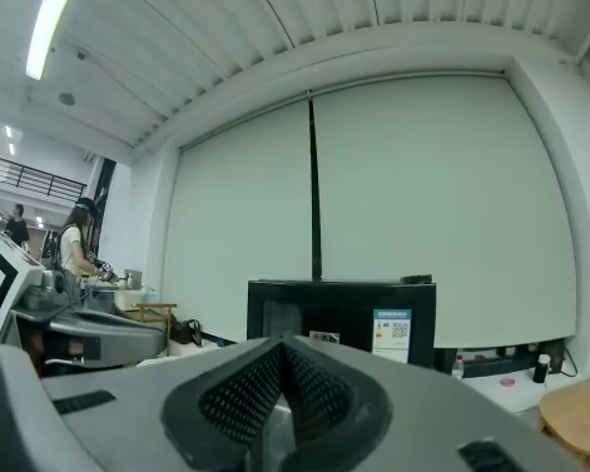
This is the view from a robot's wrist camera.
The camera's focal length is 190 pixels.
**Estimate the distance between the camera and the surface at (258, 217). Measure in feet.**
Around 5 feet.

**Compute the depth of the surface at (212, 73) in camera coordinates. Measure in feet.**
Around 4 feet.

**Check which of the surface at (222, 331) and the surface at (361, 273) is farther from the camera.**
The surface at (222, 331).

**how far away is the surface at (216, 327) from the camera in this shot
Measure in feet.**
Around 5 feet.

**What is the distance between the surface at (361, 273) and the surface at (273, 117), measured point to point (feet)?**
Around 5 feet.

**Work out how far the surface at (273, 117) is from the camera's viewpoint. Measure in feet.**
Around 5 feet.

**Tell me how far into the scene the surface at (244, 163) sits, measured from the camera. Measure in feet.**
Around 5 feet.

